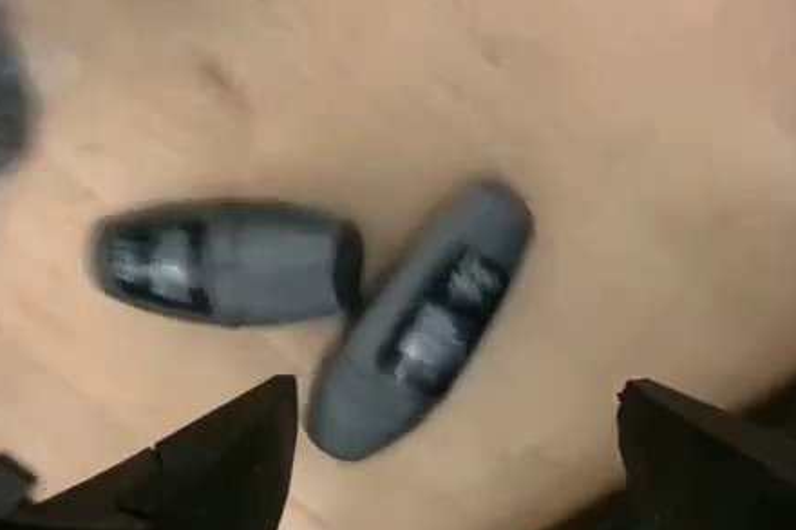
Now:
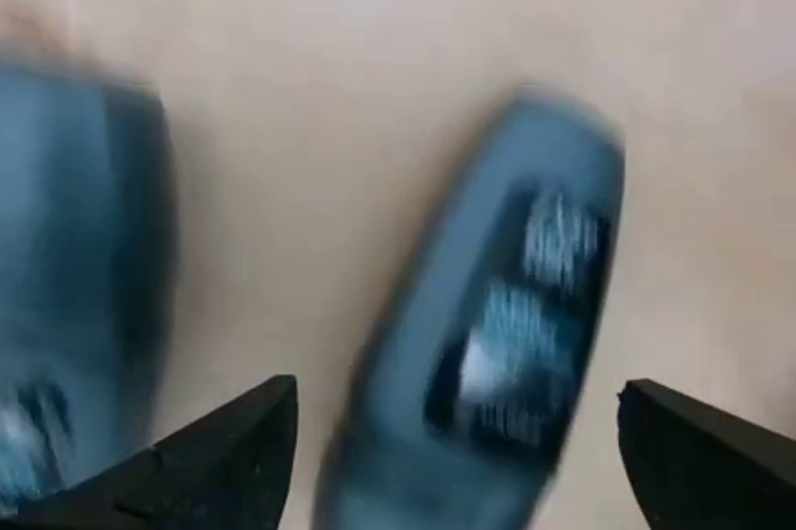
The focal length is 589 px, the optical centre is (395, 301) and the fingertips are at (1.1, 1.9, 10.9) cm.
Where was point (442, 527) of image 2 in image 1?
[372, 409]
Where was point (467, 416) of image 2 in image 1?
[398, 367]
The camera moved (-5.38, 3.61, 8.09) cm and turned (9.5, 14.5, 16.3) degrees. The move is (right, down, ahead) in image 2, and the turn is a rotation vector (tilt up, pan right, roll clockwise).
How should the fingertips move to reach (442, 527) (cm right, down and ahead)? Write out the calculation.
Same point in image 1: (372, 409)
Lens distortion: small
Without the rotation = (372, 409) rotated by (-9.5, -14.5, -16.3) degrees = (264, 544)
Disparity in x = 264 - 442 = -178 px
Pixels from centre = 264 - 395 = -131 px
Depth = (focal length * move right - pixels from centre * move ahead) / disparity = (589 * (-5.38) - (-131) * 8.09) / (-178) = (-3168.82 - (-1059.79)) / (-178) = -2109.03 / (-178) = 11.8 cm
Right of the camera = (x - centre x) * depth / focal length = (442 - 395) * 11.8 / 589 = 0.9 cm
Down from the camera = (y - centre y) * depth / focal length = (527 - 301) * 11.8 / 589 = 4.5 cm
From the fingertips = (right, down, depth) - fingertips = (0.9, 4.5, 11.8) - (1.1, 1.9, 10.9) = (-0.2, 2.6, 0.9) cm
Between the fingers? no
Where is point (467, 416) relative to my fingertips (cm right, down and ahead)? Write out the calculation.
Same point in image 1: (398, 367)
Lens distortion: small
Without the rotation = (398, 367) rotated by (-9.5, -14.5, -16.3) degrees = (280, 489)
Disparity in x = 280 - 467 = -187 px
Pixels from centre = 280 - 395 = -115 px
Depth = (focal length * move right - pixels from centre * move ahead) / disparity = (589 * (-5.38) - (-115) * 8.09) / (-187) = (-3168.82 - (-930.35)) / (-187) = -2238.47 / (-187) = 12.0 cm
Right of the camera = (x - centre x) * depth / focal length = (467 - 395) * 12.0 / 589 = 1.5 cm
Down from the camera = (y - centre y) * depth / focal length = (416 - 301) * 12.0 / 589 = 2.3 cm
From the fingertips = (right, down, depth) - fingertips = (1.5, 2.3, 12.0) - (1.1, 1.9, 10.9) = (0.4, 0.4, 1.1) cm
Between the fingers? maybe
